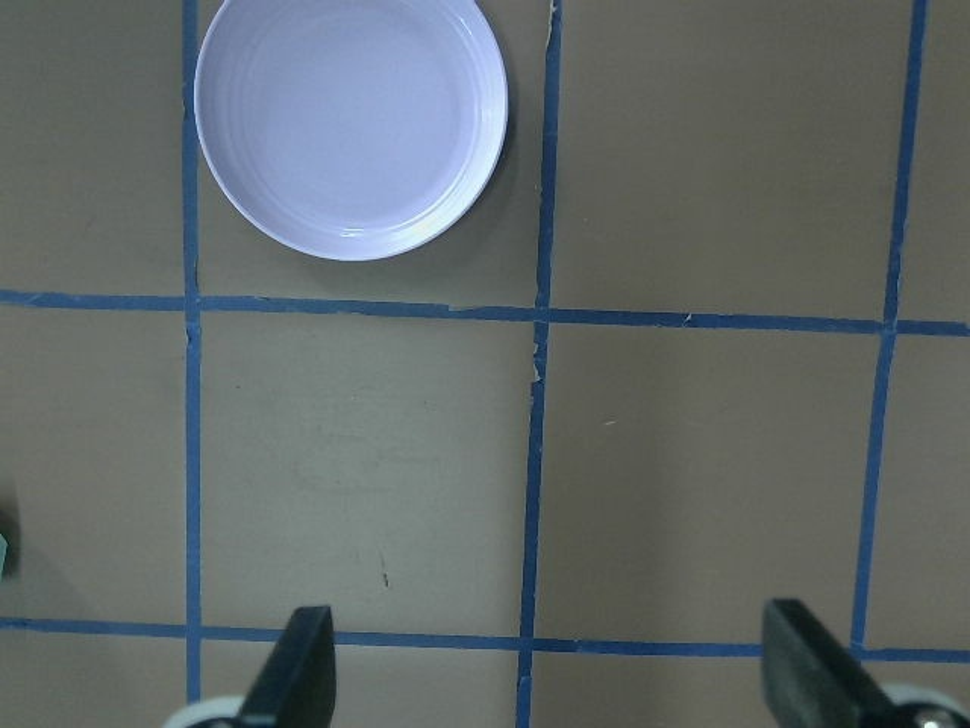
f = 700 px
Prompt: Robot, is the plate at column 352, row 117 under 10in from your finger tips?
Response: No.

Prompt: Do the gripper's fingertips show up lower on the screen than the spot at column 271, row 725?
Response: No.

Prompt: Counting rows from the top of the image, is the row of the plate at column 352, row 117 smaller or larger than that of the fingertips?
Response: Smaller.

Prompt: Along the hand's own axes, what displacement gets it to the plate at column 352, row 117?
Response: Left 4.2in, up 7.4in and forward 13.2in.

